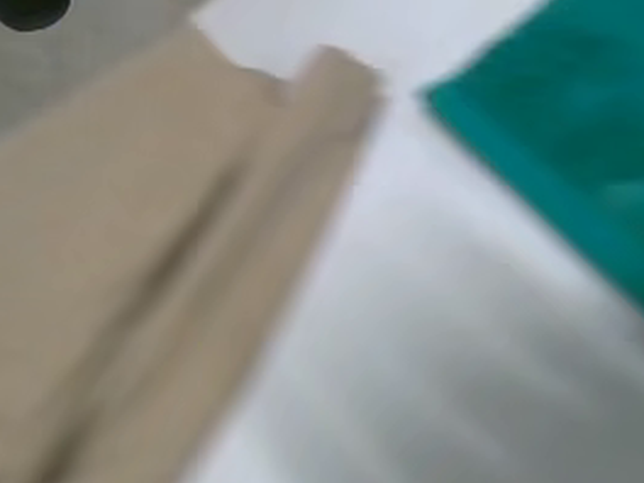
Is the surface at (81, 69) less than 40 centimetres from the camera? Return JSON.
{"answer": false}

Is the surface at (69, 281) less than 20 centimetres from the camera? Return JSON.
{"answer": false}

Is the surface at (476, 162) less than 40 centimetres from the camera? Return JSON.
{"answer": true}

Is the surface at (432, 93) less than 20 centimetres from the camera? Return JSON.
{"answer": false}

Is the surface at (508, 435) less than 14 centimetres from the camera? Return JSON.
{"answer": false}

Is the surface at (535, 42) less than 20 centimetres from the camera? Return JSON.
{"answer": false}

